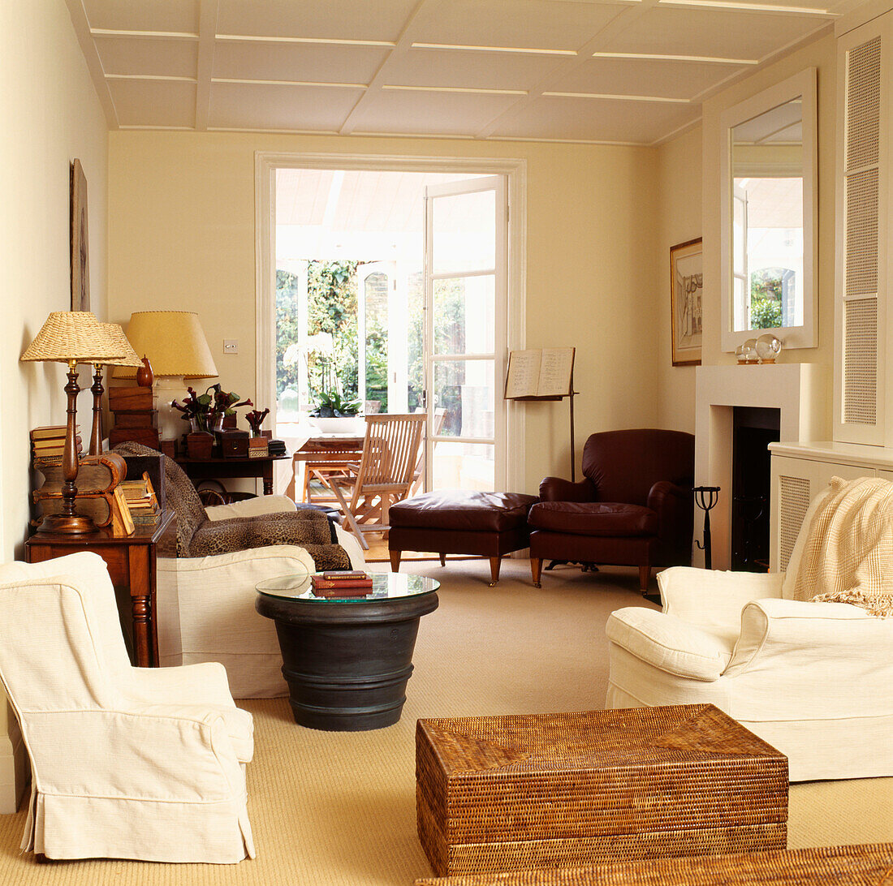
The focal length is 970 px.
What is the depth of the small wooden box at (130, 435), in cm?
521.1
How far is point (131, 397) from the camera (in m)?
5.207
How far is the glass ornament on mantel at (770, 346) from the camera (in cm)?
488.3
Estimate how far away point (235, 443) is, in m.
5.836
